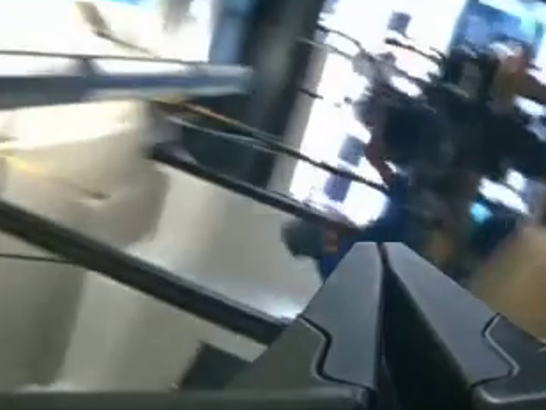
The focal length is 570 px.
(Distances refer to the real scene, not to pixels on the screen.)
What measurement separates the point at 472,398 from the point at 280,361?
0.81 inches

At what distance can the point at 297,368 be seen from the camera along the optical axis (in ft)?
0.202

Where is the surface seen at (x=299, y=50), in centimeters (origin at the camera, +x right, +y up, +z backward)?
(18.4, 104.2, -382.8)

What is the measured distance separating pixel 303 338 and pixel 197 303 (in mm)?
860

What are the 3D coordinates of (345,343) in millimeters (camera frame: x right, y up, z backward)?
(9, -16, -67)

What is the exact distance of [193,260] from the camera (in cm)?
416.9

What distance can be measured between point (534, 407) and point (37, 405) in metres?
0.037

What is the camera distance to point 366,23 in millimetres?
3716

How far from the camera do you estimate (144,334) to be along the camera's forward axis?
3824mm

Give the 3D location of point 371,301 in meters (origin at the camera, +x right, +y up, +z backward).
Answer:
(0.014, -0.013, -0.078)

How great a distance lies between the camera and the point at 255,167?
3994 mm

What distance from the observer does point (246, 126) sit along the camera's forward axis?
155.21 inches

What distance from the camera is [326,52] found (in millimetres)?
3797

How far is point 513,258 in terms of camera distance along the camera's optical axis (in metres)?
0.586

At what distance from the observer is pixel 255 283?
4.133 meters
